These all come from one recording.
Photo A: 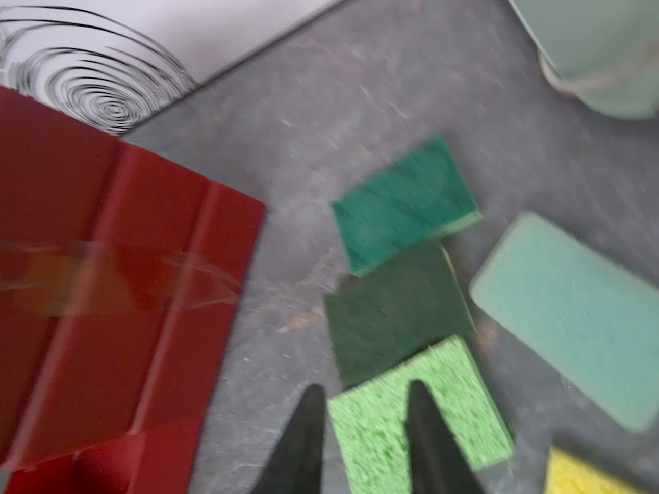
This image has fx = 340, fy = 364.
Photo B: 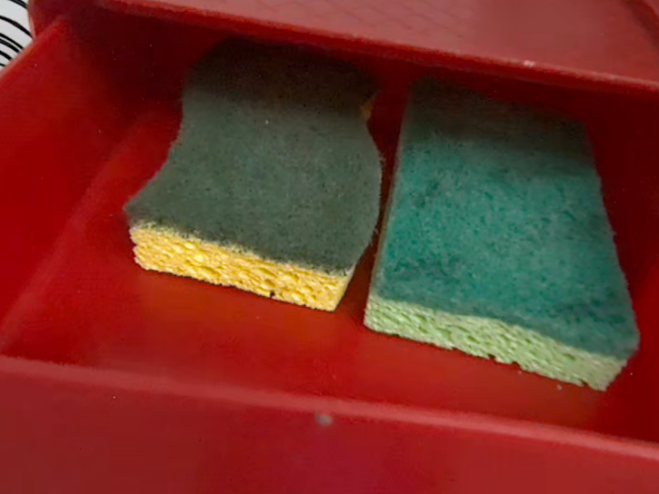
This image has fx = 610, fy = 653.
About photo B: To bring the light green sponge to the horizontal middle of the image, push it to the left.
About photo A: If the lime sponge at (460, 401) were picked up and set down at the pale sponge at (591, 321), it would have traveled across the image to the right.
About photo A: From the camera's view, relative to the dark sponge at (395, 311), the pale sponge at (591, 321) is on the right.
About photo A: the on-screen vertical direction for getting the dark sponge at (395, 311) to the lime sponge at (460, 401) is down
